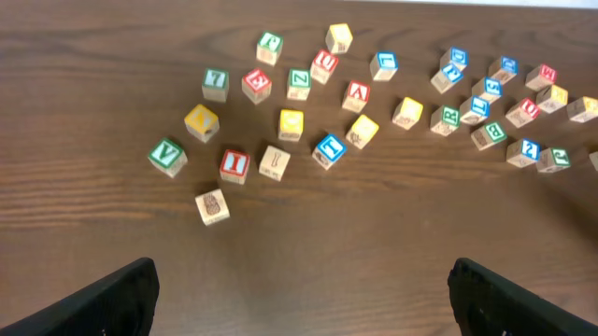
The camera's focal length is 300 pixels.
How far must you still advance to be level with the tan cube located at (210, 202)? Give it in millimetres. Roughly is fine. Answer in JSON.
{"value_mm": 222}
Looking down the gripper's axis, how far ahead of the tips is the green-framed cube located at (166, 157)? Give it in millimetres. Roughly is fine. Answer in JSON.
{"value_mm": 251}
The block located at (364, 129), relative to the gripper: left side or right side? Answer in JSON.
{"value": "right"}
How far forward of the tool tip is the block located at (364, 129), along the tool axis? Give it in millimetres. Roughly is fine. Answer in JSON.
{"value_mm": 325}
